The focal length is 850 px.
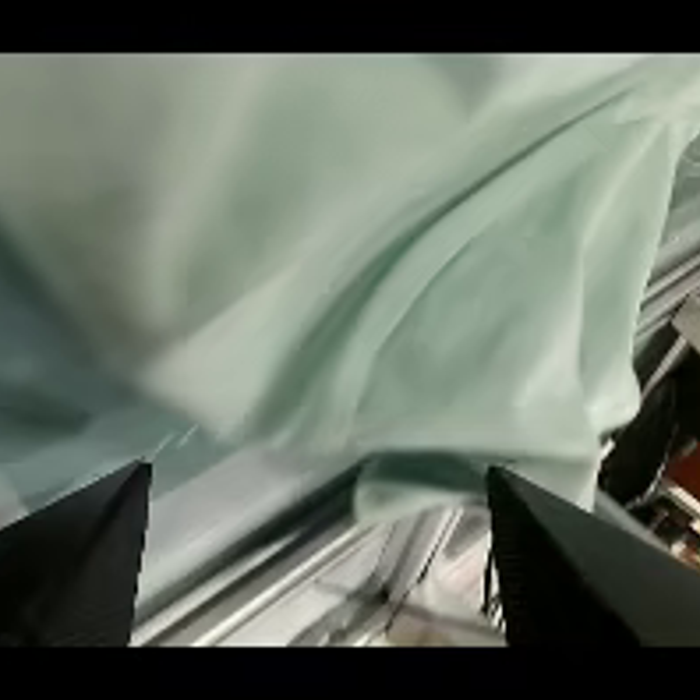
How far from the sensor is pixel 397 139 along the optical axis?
0.577 feet

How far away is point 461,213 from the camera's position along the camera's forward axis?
0.216 meters

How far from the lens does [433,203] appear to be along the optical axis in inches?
8.20

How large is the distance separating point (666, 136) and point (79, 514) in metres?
0.253

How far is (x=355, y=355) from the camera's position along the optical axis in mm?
210

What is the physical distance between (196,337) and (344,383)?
52mm

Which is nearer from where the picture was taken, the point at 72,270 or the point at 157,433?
the point at 72,270

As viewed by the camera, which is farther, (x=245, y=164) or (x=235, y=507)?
(x=235, y=507)

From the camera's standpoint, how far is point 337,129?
160mm

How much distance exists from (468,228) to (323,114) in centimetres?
7.5

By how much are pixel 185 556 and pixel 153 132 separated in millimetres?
137

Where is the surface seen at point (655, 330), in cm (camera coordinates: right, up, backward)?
(16.6, 1.1, -46.6)

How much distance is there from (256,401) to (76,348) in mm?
64

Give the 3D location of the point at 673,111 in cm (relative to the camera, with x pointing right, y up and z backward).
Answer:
(10.6, 7.9, -28.3)

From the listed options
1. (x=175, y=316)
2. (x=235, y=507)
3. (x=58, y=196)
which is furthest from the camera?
(x=235, y=507)

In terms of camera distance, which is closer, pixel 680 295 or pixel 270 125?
pixel 270 125

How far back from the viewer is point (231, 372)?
188 mm

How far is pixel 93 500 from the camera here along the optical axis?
0.106 m

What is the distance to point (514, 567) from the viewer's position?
11.3cm

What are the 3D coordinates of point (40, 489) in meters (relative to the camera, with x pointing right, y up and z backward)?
(-0.060, -0.027, -0.163)

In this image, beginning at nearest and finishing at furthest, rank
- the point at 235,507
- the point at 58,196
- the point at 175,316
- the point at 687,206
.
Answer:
the point at 58,196 < the point at 175,316 < the point at 235,507 < the point at 687,206

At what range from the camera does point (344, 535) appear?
0.319 m
